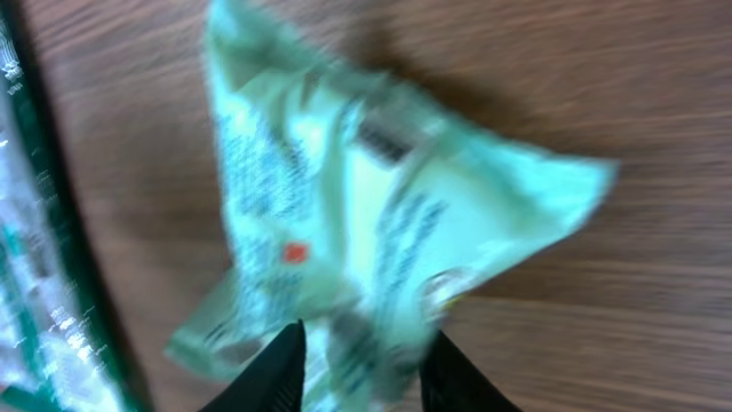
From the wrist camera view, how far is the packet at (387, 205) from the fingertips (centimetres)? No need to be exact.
4 centimetres.
